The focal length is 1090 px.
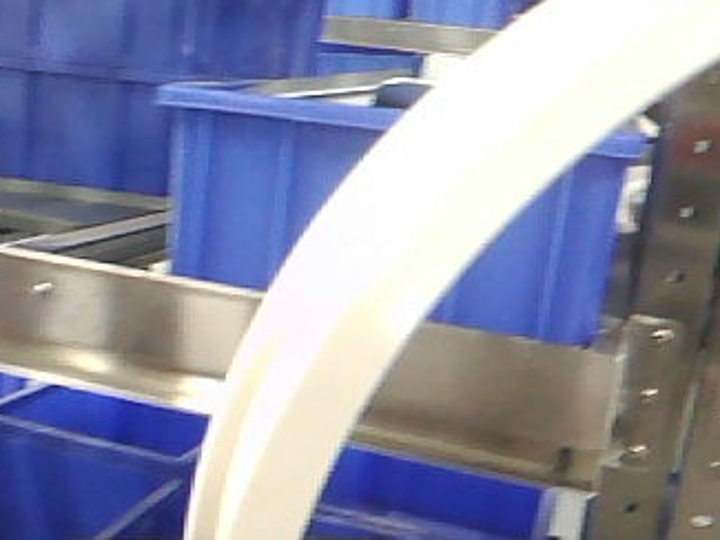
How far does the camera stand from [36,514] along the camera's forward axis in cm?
160.3

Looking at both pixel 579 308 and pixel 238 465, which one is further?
pixel 579 308

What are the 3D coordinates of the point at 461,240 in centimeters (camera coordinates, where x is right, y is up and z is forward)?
(0.8, 0.2, 8.5)

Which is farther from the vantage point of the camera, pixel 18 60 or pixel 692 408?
pixel 18 60

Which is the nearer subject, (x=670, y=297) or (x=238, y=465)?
(x=238, y=465)

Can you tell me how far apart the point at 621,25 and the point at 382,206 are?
0.022m

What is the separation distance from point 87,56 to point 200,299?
1.846ft

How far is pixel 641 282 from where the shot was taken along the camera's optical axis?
82.2 cm

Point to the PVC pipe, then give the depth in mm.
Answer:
[366,244], 88 mm

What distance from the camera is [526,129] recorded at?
85 mm

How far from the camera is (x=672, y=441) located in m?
0.847

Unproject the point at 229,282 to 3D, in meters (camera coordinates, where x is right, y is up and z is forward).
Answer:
(-0.112, -0.010, 0.940)

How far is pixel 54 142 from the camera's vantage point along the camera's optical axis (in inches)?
52.45

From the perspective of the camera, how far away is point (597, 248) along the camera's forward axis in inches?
34.41

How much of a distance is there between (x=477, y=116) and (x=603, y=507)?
804 millimetres

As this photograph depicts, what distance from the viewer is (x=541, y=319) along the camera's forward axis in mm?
890

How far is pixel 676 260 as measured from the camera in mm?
821

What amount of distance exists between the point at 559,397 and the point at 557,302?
0.267 ft
